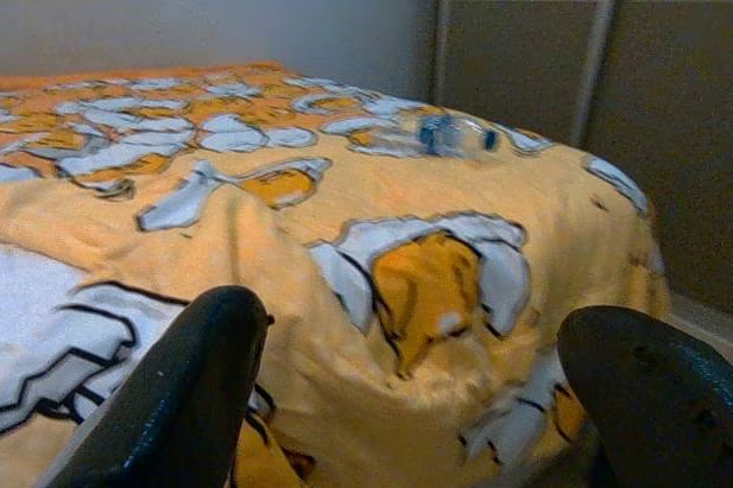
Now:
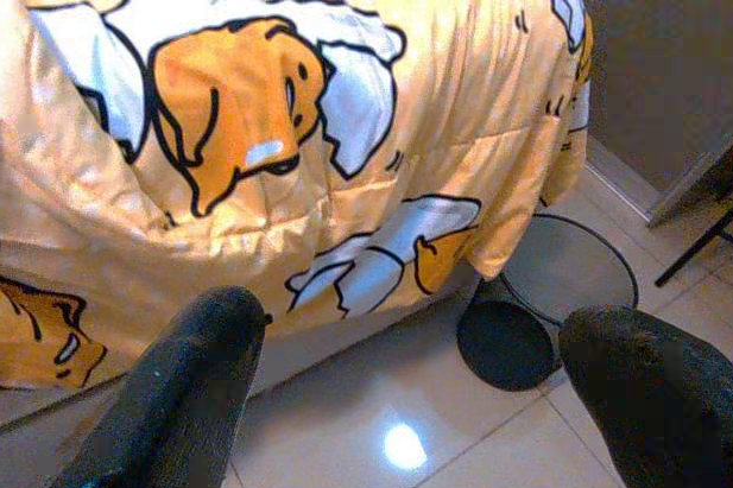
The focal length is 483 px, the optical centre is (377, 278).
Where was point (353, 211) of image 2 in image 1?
[508, 366]
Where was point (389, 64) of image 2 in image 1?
[518, 249]
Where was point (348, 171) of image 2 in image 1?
[501, 333]
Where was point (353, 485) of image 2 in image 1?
out of view
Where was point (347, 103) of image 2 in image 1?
[495, 280]
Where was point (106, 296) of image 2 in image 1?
[330, 455]
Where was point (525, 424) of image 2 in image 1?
out of view
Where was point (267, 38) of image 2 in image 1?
[441, 244]
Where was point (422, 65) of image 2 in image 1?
[540, 246]
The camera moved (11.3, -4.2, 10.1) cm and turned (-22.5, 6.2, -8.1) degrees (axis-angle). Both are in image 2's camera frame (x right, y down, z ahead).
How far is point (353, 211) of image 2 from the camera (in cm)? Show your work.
Match in image 1: (508, 366)
Lens distortion: small
Without the rotation = (508, 366) rotated by (22.5, -6.2, 8.1) degrees = (453, 188)
Disparity in x = 453 - 353 = 100 px
Pixels from centre = 453 - 377 = 76 px
Depth = (focal length × move right - pixels from centre × move ahead) / disparity = (483 × 11.3 - 76 × 10.1) / 100 = (5457.9 - 767.6) / 100 = 4690.3 / 100 = 46.9 cm
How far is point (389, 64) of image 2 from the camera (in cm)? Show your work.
Match in image 1: (518, 249)
Lens distortion: small
Without the rotation = (518, 249) rotated by (22.5, -6.2, 8.1) degrees = (490, 67)
Disparity in x = 490 - 389 = 101 px
Pixels from centre = 490 - 377 = 113 px
Depth = (focal length × move right - pixels from centre × move ahead) / disparity = (483 × 11.3 - 113 × 10.1) / 101 = (5457.9 - 1141.3) / 101 = 4316.6 / 101 = 42.7 cm
